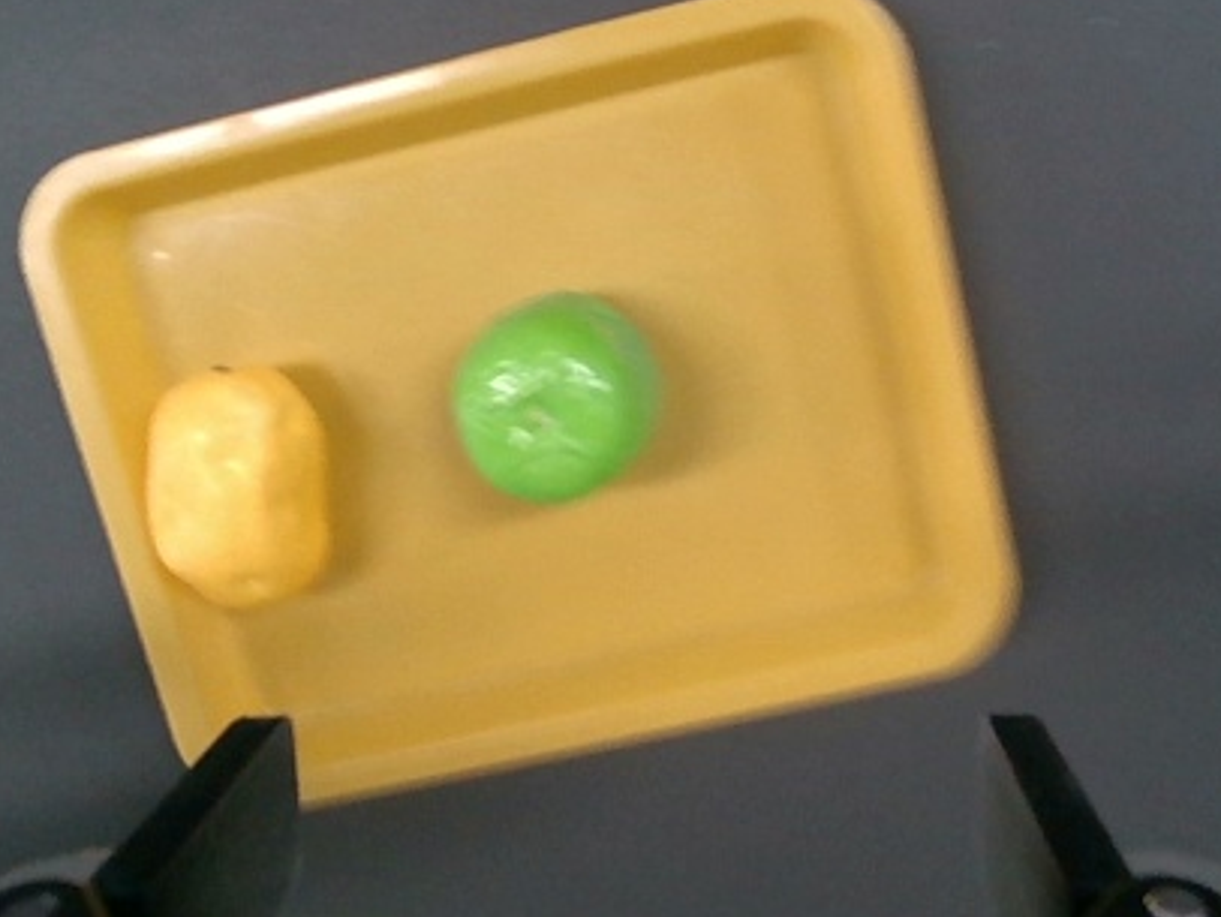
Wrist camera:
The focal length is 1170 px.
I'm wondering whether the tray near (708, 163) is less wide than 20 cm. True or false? False
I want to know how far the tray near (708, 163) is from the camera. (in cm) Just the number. 44
